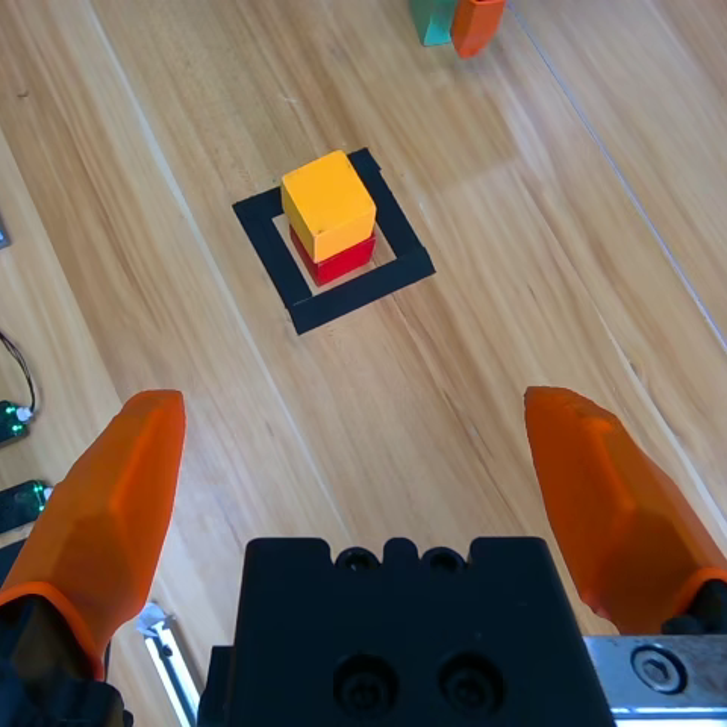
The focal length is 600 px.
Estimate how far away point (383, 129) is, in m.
0.417
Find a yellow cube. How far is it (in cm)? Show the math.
Location: (327, 205)
Edge pixels: (307, 164), (349, 247)
Apparent size = sqrt((349 - 307)^2 + (247 - 164)^2) = 93 px
Real size ≈ 5.0 cm
Distance = focal length * real size / apparent size = 600 * 5.0 / 93 = 32.3 cm
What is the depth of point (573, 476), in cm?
12.2
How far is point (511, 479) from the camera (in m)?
0.374
